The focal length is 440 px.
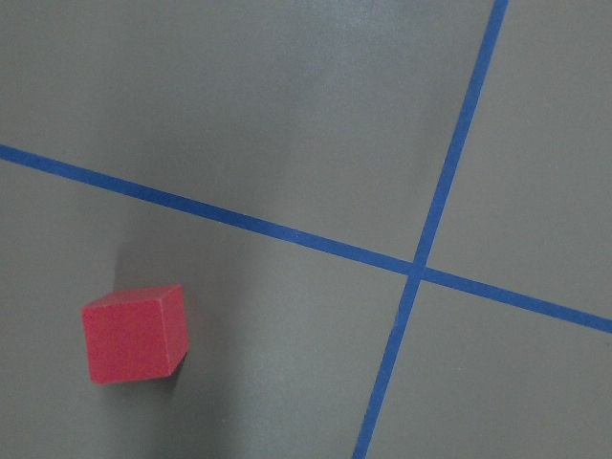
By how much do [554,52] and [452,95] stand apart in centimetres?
8.3

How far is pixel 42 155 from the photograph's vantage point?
31.8 centimetres

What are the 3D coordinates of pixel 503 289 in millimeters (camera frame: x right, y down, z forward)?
(152, 47, 340)

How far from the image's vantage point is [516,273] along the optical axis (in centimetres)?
33.9

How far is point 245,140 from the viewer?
1.061 ft

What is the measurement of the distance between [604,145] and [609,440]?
0.772 feet

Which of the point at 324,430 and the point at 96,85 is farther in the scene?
the point at 324,430

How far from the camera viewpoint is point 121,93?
0.317 meters

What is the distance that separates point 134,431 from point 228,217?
0.178 m

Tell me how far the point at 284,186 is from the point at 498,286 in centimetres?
18.1

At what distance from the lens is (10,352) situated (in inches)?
12.85

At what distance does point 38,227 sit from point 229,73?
0.585 ft

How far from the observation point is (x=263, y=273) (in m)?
0.331

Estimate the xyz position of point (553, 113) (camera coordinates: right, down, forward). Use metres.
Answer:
(0.186, -0.086, 0.332)

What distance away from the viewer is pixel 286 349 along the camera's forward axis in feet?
1.100

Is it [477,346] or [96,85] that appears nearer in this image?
[96,85]

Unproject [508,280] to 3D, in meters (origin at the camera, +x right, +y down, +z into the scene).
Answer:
(0.156, 0.041, 0.339)

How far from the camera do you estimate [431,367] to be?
341 mm

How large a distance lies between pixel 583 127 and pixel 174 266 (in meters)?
0.326

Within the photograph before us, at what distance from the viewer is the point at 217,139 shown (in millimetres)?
323
